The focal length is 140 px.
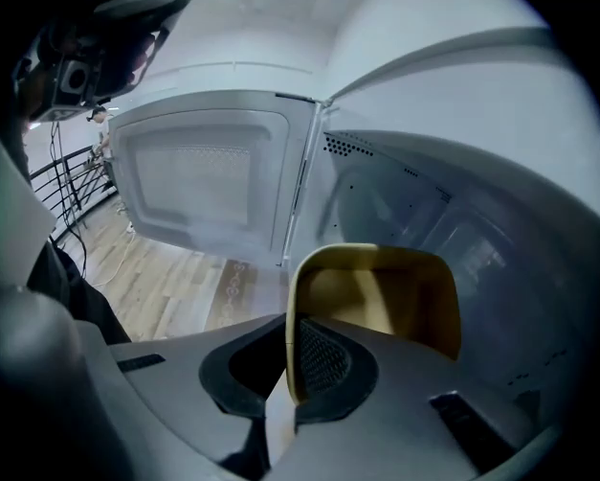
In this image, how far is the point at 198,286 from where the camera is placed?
2.897 feet

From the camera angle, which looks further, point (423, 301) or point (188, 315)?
point (188, 315)

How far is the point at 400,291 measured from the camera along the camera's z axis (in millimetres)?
131

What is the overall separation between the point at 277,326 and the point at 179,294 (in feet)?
3.659

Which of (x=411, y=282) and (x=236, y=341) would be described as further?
(x=411, y=282)

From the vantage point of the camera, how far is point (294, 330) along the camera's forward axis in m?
0.095

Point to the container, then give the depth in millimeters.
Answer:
[377, 292], 129 millimeters

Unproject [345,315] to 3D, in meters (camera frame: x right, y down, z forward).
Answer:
(0.043, 0.070, 0.123)

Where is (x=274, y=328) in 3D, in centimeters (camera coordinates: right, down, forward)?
(-1.7, 5.7, 8.5)

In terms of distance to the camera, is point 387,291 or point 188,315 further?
point 188,315

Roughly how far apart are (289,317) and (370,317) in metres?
0.083

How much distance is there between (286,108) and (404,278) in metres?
0.217

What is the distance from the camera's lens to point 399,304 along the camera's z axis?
128mm

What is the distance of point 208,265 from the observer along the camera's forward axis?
1030mm

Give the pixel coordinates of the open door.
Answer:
[200,177]

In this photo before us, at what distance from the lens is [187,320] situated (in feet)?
2.275

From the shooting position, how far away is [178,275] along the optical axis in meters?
0.888

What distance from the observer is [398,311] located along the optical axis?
0.126m

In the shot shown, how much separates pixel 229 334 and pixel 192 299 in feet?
3.459
